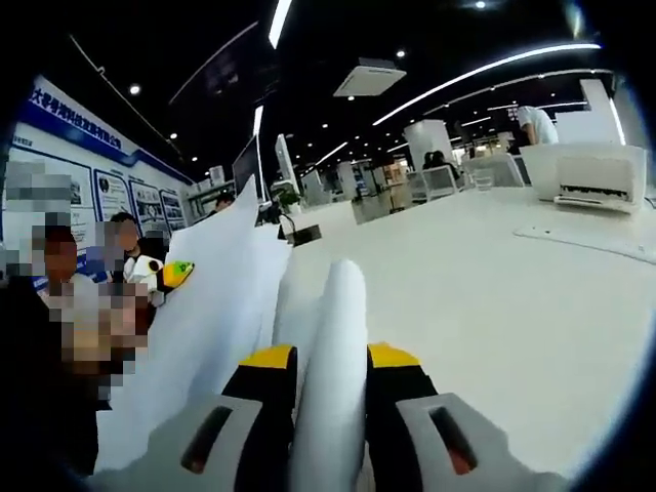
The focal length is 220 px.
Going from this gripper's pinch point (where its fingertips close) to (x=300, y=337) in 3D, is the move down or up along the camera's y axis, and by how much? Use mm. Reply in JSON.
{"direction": "down", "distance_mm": 26}

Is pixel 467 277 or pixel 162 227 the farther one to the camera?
pixel 162 227

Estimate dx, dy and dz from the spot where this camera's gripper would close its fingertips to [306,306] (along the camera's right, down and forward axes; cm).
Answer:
(-3.6, 1.2, 11.7)

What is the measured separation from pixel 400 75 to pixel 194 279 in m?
3.625

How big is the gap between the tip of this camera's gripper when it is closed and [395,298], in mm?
96

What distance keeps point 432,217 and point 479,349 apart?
44.3 cm

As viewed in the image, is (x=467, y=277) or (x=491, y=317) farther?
(x=467, y=277)

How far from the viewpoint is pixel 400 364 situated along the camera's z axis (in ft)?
0.272

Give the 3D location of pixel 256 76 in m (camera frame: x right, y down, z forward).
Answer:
(-0.247, -0.596, 0.537)

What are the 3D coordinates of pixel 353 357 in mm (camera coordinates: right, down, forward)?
(11, 48, 87)

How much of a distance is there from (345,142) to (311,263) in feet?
17.655

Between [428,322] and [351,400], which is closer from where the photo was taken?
[351,400]

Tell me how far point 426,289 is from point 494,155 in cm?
89.5

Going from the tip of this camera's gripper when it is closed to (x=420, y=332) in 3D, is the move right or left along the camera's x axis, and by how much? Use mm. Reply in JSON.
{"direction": "right", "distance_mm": 59}

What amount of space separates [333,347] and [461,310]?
125mm

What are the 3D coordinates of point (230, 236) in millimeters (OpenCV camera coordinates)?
(-115, -15, 234)

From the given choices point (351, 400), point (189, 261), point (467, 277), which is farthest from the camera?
point (189, 261)

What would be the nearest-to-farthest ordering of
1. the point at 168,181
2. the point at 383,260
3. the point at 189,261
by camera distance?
the point at 189,261
the point at 383,260
the point at 168,181

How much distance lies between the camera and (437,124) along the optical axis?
5.132 metres

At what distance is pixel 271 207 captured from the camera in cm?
71.5

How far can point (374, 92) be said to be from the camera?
2921 mm

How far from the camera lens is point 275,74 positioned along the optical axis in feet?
1.728

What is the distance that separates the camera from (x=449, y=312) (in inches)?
6.12

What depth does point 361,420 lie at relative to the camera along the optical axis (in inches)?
2.45

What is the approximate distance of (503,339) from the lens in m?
0.101

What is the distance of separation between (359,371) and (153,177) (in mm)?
3746

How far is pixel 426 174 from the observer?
8.428ft
